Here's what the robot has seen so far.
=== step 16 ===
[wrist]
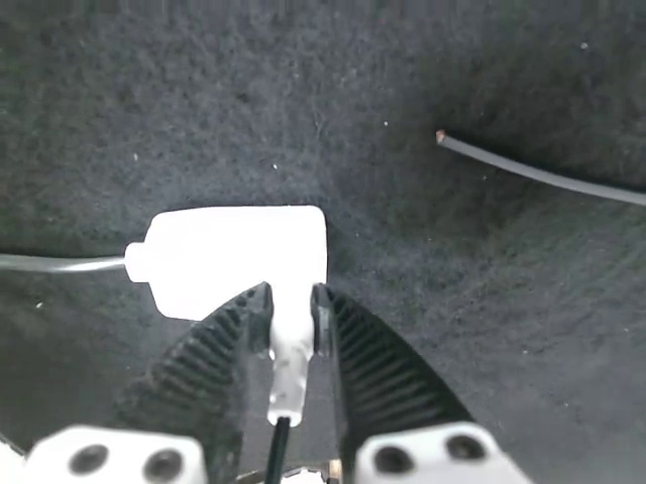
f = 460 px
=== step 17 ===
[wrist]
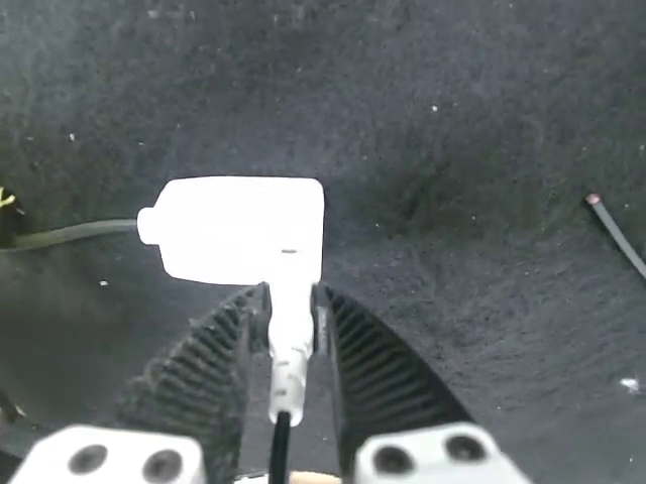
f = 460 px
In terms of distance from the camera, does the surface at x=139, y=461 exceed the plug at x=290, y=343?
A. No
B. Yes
A
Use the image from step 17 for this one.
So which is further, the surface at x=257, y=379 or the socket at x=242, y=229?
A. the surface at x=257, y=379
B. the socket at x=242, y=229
A
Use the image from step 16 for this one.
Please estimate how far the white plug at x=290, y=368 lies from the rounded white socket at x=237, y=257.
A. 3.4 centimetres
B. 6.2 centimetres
A
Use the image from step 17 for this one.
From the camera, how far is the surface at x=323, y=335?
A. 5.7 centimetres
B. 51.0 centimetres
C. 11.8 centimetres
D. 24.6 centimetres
C
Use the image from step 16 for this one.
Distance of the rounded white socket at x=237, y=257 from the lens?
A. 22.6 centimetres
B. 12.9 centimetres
B
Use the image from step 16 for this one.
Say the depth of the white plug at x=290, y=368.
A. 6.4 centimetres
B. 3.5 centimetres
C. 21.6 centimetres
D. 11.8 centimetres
D
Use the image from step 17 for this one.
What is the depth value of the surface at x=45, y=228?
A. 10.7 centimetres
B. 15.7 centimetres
B
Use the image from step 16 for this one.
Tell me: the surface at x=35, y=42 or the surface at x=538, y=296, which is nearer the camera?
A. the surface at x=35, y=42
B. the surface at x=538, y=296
A
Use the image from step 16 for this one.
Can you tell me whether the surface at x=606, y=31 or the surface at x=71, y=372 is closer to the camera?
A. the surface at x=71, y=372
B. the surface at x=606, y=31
B
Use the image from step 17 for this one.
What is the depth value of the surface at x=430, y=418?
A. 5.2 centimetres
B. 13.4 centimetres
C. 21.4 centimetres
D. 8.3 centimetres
D
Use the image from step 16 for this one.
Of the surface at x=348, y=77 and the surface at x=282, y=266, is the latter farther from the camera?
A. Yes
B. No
A
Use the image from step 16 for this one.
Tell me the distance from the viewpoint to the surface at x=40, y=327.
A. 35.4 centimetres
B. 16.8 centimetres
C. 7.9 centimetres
B
